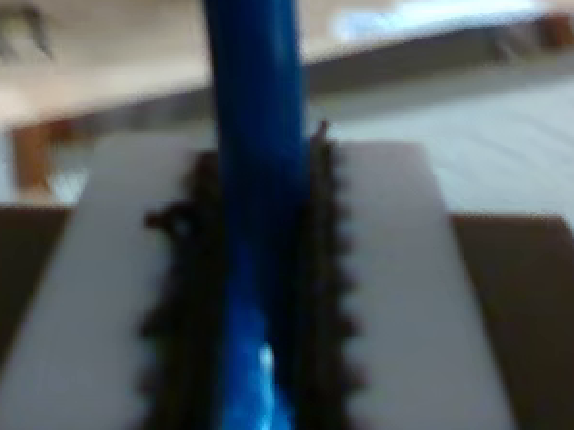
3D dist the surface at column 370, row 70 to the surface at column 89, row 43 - 1.4 metres
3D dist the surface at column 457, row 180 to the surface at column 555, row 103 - 0.2 metres
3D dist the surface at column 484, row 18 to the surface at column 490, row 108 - 1.0 metres
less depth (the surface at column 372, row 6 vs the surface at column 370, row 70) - the surface at column 372, row 6
